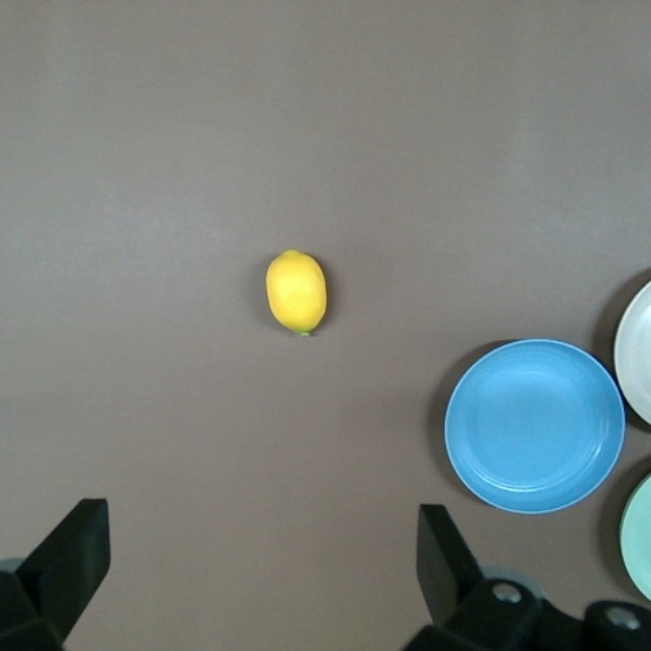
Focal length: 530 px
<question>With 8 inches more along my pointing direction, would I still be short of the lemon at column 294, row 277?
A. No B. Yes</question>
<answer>B.</answer>
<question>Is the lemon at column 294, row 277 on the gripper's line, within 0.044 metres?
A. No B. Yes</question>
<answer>A.</answer>
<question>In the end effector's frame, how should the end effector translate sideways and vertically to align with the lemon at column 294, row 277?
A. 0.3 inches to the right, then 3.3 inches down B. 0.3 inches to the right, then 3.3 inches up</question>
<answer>B.</answer>
